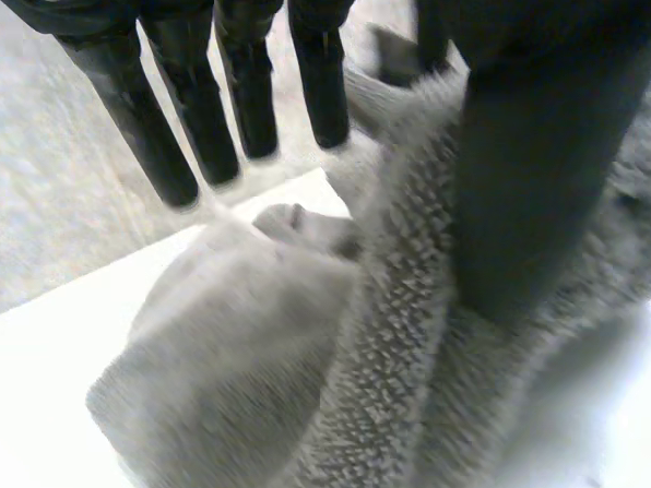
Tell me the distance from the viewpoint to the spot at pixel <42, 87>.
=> about 59.4 centimeters
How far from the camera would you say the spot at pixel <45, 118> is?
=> about 60.0 centimeters
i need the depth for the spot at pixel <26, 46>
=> about 57.9 centimeters
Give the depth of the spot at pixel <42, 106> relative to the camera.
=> about 59.6 centimeters
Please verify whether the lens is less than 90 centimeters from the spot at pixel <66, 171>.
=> yep
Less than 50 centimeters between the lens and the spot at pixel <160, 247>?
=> nope
